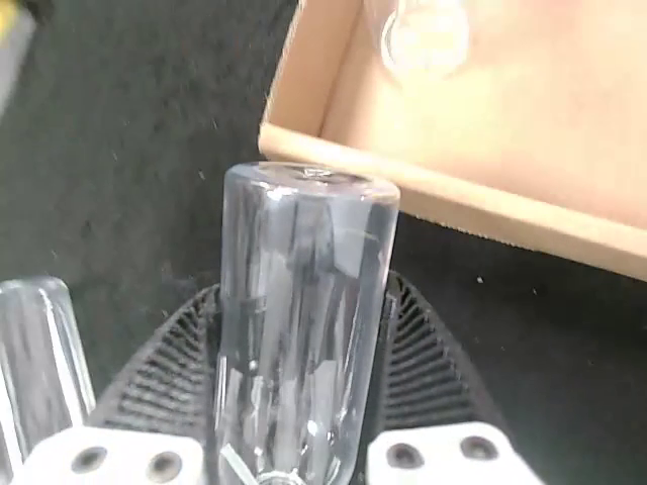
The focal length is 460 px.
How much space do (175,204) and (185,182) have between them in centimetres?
1.2

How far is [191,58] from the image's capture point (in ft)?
0.775

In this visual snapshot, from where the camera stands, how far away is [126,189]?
0.237 metres

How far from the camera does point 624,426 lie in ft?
0.541

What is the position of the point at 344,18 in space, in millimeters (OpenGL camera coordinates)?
(11, 96, -201)

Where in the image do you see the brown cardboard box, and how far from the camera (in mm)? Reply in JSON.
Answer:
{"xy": [435, 208], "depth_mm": 168}

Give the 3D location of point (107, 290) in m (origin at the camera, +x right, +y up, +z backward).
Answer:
(-0.106, -0.027, -0.232)

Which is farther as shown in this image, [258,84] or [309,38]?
[258,84]

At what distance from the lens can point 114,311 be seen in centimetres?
22.9

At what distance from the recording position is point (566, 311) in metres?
0.175

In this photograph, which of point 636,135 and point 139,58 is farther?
point 139,58

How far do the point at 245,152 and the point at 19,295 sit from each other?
0.147 metres

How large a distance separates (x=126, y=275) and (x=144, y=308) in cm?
2.0

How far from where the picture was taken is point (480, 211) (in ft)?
0.487

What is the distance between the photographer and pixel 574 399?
17.1cm

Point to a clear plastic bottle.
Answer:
[303,232]

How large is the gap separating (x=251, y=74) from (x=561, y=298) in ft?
0.558

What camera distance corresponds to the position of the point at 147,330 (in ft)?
0.733

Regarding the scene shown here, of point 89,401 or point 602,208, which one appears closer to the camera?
point 602,208
